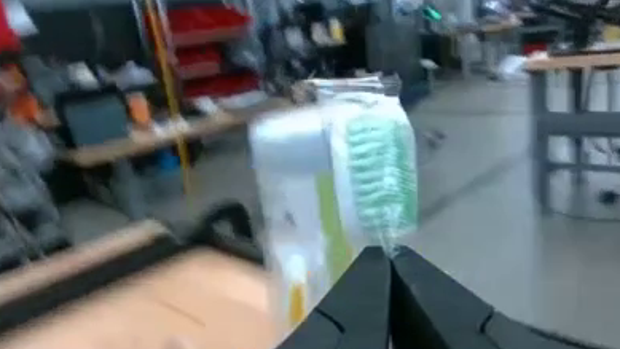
<question>the depth at point (x=555, y=308)?
A) 0.53 m B) 1.01 m C) 1.92 m</question>
<answer>C</answer>
<question>Compute the depth of point (x=85, y=27) in camera coordinates.
A) 2.40 m B) 3.83 m C) 6.11 m</question>
<answer>B</answer>
<question>depth of point (x=521, y=231)
A) 1.79 m B) 2.60 m</question>
<answer>B</answer>
<question>Tell me how far it is between point (x=443, y=13) and point (x=555, y=308).
A) 4.01 m B) 7.41 m</question>
<answer>A</answer>
<question>Am I right that point (x=47, y=43) is closer to the camera than point (x=443, y=13), or not?
A) Yes B) No</question>
<answer>A</answer>
<question>Work out how much farther point (x=569, y=117) lies from the camera than point (x=614, y=284) does.
A) 1.18 m B) 0.54 m</question>
<answer>B</answer>
<question>Not the pixel distance, the real one: how far is point (x=521, y=231) from point (x=614, y=284)?
A) 0.63 m B) 1.04 m</question>
<answer>A</answer>
